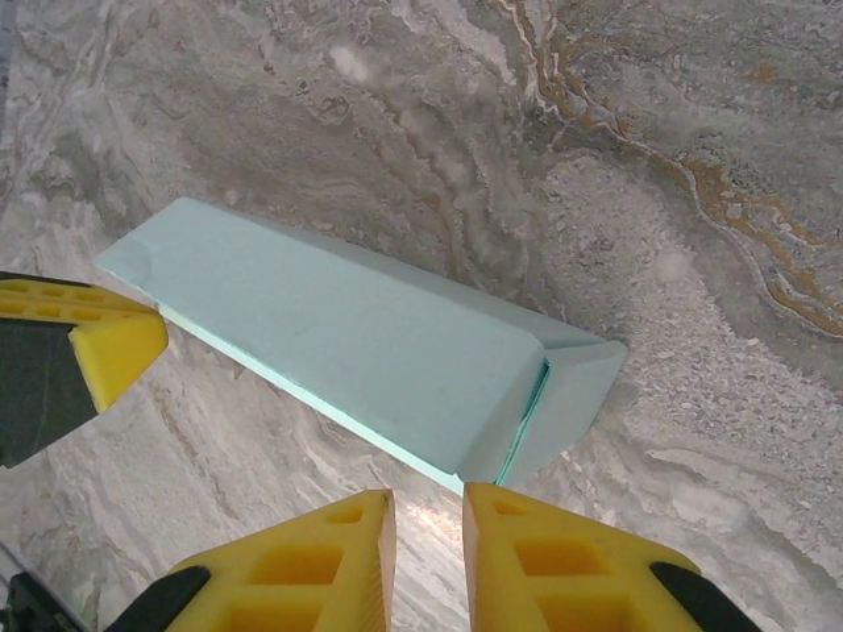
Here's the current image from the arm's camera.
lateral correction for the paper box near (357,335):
Left: 1.8 centimeters
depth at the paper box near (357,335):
13.3 centimeters
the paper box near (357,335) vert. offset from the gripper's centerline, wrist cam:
Up: 1.1 centimeters
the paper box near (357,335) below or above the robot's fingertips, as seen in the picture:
Above
